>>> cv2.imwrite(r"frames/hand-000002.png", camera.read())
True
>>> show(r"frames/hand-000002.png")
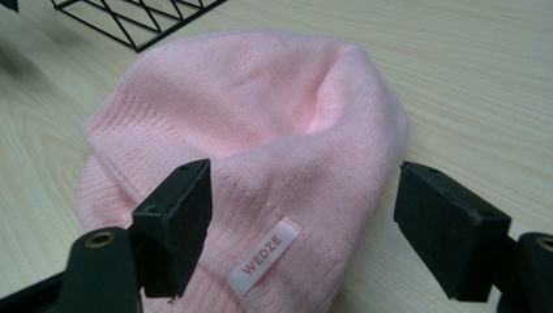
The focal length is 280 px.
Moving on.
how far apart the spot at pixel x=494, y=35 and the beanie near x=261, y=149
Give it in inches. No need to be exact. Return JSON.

{"estimate_in": 10}

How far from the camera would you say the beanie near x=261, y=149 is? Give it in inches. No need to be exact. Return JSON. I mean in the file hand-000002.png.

{"estimate_in": 6}

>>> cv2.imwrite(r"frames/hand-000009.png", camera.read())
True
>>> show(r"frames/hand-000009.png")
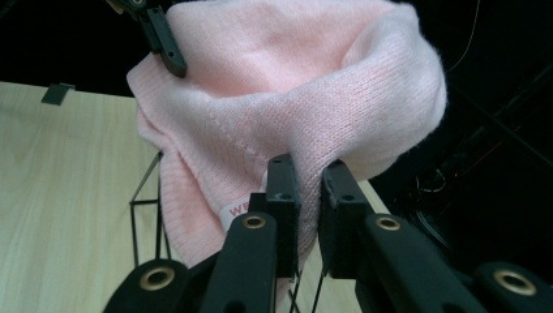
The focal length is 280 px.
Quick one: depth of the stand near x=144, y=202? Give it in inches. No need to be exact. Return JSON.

{"estimate_in": 13}

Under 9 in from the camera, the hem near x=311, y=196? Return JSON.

{"estimate": true}

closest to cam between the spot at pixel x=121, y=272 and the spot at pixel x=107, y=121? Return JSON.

{"estimate": "spot at pixel x=121, y=272"}

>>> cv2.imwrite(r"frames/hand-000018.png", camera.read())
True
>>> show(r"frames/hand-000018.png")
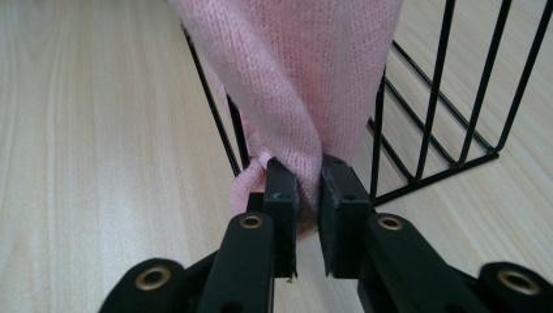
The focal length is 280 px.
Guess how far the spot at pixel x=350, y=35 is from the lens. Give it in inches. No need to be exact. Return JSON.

{"estimate_in": 3}

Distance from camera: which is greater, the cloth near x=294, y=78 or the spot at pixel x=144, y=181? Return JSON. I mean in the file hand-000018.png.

{"estimate": "spot at pixel x=144, y=181"}

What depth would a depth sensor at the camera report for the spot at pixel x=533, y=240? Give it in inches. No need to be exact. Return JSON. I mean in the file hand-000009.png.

{"estimate_in": 45}

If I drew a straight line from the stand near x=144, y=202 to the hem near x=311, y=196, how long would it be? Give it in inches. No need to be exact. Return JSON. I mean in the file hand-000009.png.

{"estimate_in": 12}

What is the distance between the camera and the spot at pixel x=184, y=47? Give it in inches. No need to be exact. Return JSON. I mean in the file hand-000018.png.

{"estimate_in": 9}

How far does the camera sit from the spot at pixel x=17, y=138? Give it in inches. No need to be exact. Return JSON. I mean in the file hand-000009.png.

{"estimate_in": 13}

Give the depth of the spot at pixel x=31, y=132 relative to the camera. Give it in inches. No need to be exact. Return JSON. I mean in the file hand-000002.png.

{"estimate_in": 9}

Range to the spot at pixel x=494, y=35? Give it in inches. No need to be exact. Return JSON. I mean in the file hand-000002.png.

{"estimate_in": 10}

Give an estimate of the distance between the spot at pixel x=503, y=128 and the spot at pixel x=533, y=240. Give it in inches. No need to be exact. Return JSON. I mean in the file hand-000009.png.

{"estimate_in": 18}

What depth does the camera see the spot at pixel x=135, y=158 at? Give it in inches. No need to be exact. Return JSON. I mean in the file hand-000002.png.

{"estimate_in": 6}

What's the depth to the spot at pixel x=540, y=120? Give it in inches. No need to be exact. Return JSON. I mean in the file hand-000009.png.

{"estimate_in": 45}

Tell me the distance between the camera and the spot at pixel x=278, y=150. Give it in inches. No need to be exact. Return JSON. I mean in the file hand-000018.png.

{"estimate_in": 4}

